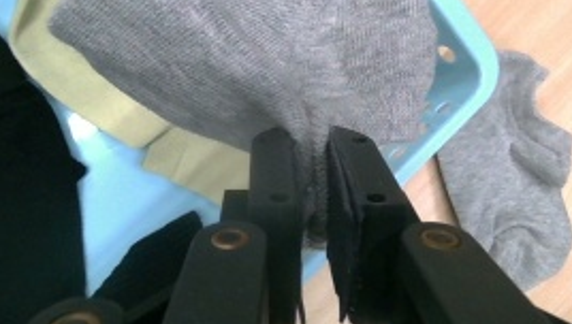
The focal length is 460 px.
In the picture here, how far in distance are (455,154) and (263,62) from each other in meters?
0.201

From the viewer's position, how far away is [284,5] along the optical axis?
0.106 meters

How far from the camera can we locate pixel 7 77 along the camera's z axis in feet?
0.709

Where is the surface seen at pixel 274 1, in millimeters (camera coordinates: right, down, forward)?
(-3, -37, 104)

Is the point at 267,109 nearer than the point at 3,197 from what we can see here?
Yes

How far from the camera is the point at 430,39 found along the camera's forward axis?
12.7 centimetres

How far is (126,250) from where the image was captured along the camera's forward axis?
0.805ft

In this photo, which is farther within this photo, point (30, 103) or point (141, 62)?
point (30, 103)

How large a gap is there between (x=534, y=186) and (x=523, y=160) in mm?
22

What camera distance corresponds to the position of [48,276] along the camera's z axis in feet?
0.764

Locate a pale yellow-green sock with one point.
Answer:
[90, 84]

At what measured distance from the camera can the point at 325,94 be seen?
119 mm

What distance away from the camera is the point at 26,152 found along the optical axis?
0.220 metres

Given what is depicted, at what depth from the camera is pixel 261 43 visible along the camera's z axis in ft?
0.343

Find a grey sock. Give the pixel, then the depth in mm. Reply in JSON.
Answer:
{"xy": [261, 20], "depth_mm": 103}

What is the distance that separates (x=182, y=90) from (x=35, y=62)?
15.1cm

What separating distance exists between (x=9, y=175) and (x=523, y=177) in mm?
291

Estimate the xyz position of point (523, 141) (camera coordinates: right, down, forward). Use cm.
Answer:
(14.1, -1.2, 28.0)

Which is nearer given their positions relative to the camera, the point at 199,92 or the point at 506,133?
the point at 199,92
